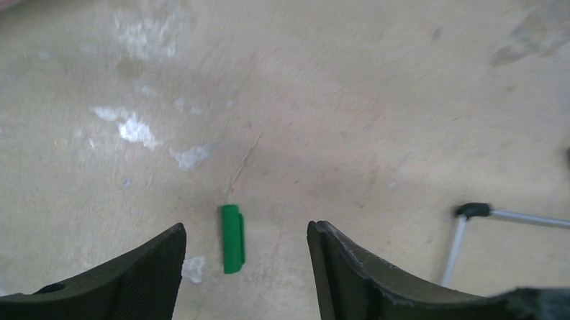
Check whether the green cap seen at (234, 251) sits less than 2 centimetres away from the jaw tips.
no
